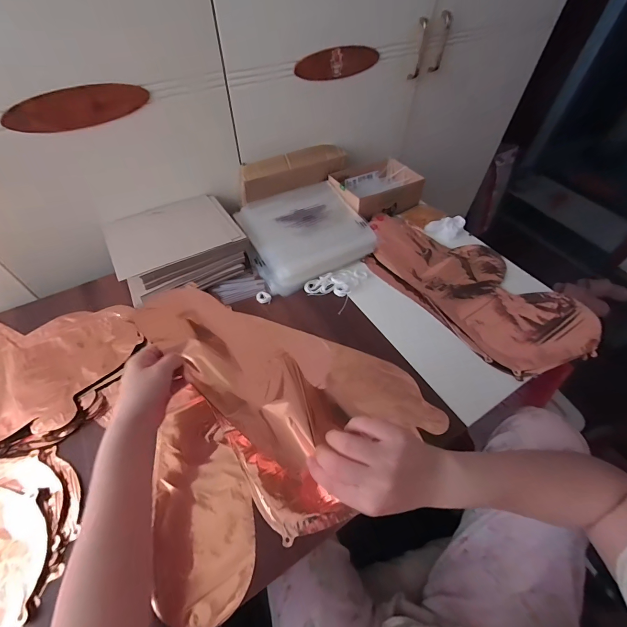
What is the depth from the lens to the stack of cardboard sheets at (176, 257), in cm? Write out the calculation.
Edge pixels: (114, 271), (243, 232)
True size across the line of sight ≈ 25.5 cm
Size in pixels = sqrt((243 - 114)^2 + (271 - 232)^2) = 135 px
Focal length ≈ 310 px
Distance = focal length * true size / size in pixels = 310 * 25.5 / 135 = 58.6 cm
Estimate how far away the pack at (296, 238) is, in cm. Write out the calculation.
Edge pixels: (260, 275), (366, 221)
True size across the line of sight ≈ 24.8 cm
Size in pixels = sqrt((366 - 260)^2 + (275 - 221)^2) = 119 px
Distance = focal length * true size / size in pixels = 310 * 24.8 / 119 = 64.6 cm
